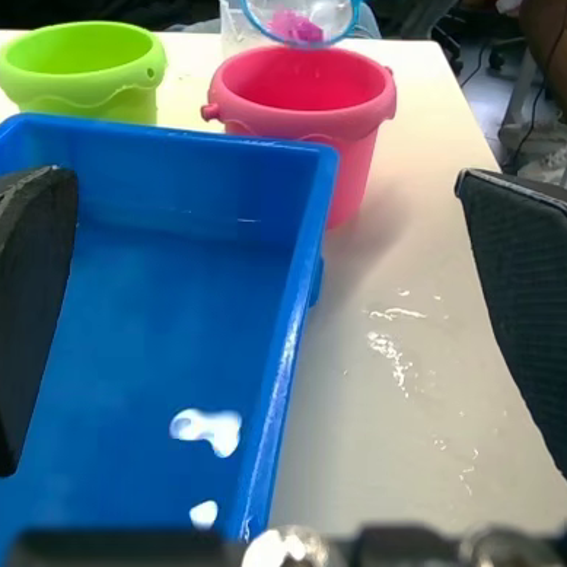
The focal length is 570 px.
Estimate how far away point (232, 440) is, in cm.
23.8
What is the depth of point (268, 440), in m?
0.169
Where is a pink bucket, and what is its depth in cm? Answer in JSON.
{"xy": [327, 96], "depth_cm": 38.9}
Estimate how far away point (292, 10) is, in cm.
40.4
